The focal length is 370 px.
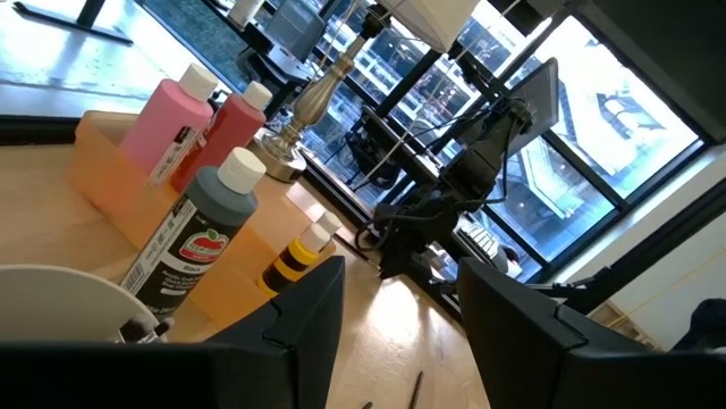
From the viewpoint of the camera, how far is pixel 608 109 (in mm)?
3226

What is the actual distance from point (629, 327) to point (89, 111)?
12.258 ft

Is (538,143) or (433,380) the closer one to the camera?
(433,380)

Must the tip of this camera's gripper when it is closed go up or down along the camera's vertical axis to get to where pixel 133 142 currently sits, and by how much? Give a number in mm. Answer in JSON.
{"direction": "up", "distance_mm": 79}

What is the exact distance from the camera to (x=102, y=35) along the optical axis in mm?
2612

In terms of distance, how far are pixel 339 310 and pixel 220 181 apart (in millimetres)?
196

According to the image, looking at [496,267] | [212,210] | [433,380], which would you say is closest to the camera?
[212,210]

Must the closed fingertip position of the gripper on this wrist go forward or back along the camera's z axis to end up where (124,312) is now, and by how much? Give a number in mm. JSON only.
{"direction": "forward", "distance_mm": 56}

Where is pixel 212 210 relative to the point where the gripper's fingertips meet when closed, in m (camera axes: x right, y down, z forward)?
(-0.117, -0.017, 0.144)

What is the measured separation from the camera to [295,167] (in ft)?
2.313

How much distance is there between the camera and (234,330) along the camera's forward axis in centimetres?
6.3

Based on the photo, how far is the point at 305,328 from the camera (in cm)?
6.4

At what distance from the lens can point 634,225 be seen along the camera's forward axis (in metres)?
3.084

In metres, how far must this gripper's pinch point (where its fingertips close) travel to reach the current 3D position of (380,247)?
0.693

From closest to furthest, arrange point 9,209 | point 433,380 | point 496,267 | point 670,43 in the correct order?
point 9,209 < point 433,380 < point 496,267 < point 670,43

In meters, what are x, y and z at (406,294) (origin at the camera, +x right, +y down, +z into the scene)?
(0.079, 0.168, 0.717)

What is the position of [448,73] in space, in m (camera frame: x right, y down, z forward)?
(0.750, -1.230, 3.338)

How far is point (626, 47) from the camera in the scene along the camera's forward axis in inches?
120.33

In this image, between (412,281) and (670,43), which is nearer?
(412,281)

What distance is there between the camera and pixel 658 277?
2.808 meters

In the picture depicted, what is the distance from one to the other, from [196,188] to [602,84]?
3836mm

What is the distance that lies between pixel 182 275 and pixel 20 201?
15.7 centimetres

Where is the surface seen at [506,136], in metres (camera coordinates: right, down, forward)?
(0.249, -0.127, 0.652)

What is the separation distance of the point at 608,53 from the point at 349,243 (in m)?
3.543

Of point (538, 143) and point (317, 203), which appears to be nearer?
point (317, 203)

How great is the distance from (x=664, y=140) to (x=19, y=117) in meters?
4.084

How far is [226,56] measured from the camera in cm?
344.6
